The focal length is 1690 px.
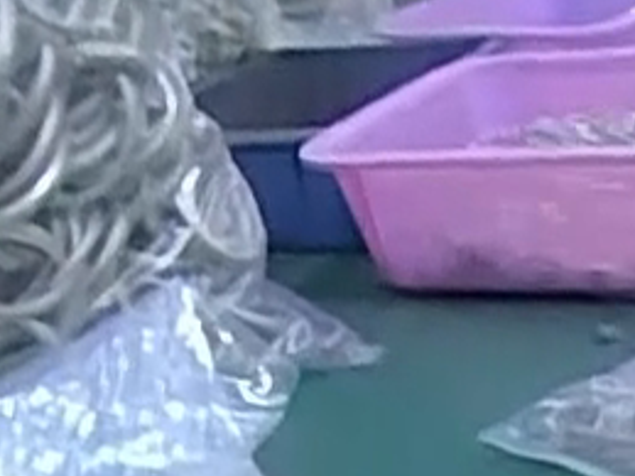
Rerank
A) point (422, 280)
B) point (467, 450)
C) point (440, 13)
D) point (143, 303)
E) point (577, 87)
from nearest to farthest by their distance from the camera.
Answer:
point (467, 450), point (143, 303), point (422, 280), point (577, 87), point (440, 13)

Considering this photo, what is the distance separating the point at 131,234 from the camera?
0.75 meters

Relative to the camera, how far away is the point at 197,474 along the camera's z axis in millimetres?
668

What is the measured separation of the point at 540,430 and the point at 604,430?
0.087 ft

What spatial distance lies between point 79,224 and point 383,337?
0.566 feet

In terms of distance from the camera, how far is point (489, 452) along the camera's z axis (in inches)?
25.57

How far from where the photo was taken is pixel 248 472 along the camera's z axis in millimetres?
665

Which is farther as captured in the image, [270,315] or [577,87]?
[577,87]

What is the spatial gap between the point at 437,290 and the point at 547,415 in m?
0.22

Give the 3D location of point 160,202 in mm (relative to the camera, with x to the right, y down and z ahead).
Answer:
(-70, -16, 763)

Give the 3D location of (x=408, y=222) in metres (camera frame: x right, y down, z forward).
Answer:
(0.046, -0.008, 0.850)

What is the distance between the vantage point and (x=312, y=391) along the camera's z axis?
77.7 centimetres

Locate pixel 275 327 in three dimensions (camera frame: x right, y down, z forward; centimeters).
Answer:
(-1.9, 4.1, 77.9)

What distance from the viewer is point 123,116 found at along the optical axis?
0.73m

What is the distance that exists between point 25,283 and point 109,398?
2.73 inches

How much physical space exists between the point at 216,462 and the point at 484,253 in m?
0.22

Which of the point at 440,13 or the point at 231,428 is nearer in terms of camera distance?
the point at 231,428

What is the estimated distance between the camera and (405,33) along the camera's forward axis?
117.5cm

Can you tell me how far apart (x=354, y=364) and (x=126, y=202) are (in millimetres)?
133

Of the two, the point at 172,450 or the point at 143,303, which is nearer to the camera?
the point at 172,450

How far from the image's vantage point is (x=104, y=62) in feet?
2.36

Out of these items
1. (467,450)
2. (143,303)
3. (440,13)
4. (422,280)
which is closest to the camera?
(467,450)

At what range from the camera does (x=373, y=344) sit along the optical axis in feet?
2.66
